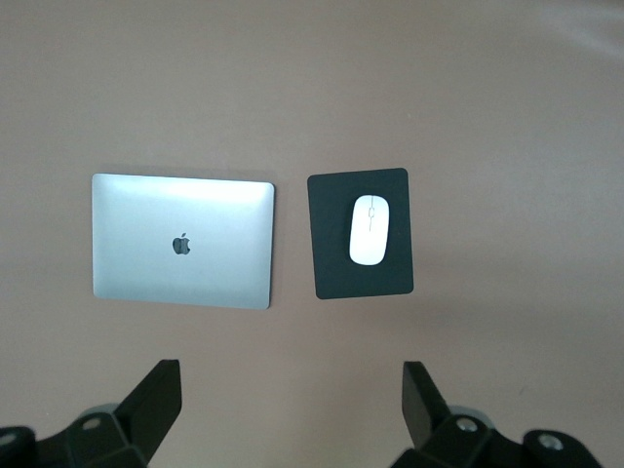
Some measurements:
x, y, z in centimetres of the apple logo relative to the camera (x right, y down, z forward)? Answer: (-22.3, 0.8, 62.8)
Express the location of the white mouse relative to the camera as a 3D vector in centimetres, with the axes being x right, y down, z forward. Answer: (8.9, -4.1, 59.6)
